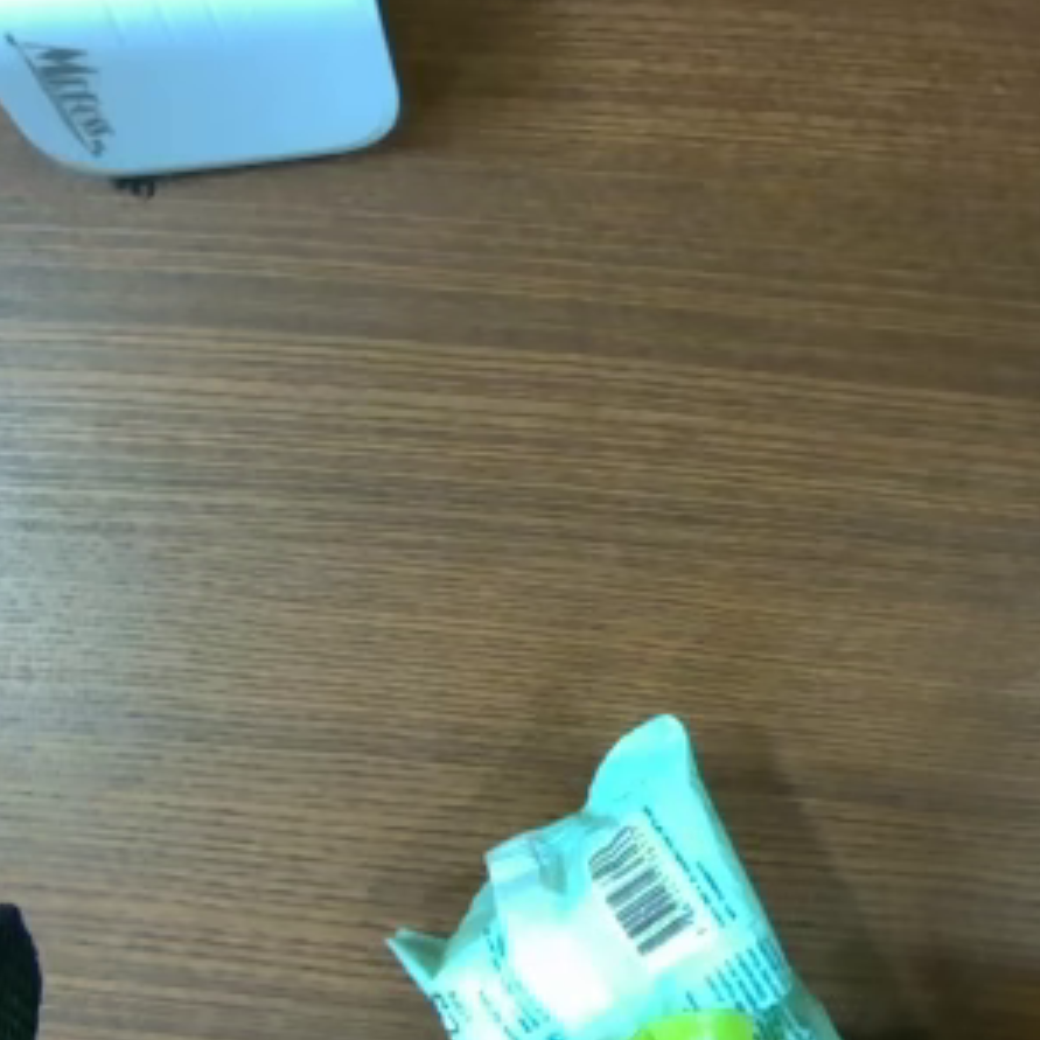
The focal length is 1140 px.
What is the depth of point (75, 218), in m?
0.285
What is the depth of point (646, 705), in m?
0.268
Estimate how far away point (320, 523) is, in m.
0.275
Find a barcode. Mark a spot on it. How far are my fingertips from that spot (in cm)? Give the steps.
Where the fingertips would meet: at (579, 973), depth ≈ 9.5 cm
Barcode: at (635, 887), depth ≈ 22.2 cm
Forward = object depth - fingertip depth = 22.2 - 9.5 = 12.7 cm
Right of the fingertips ≈ 1.1 cm
Down from the fingertips ≈ 3.0 cm
Total distance = sqrt(forward^2 + right^2 + down^2) = sqrt(12.7^2 + 1.1^2 + 3.0^2) = 13.1 cm
